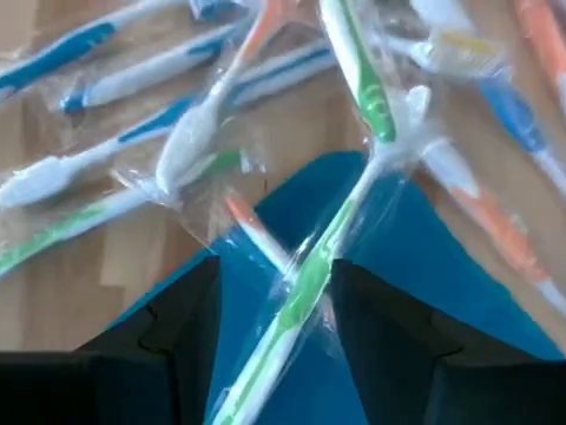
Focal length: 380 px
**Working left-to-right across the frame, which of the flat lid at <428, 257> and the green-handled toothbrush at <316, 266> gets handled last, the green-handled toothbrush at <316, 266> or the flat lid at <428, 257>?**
The flat lid

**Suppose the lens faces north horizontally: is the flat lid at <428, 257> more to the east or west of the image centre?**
East

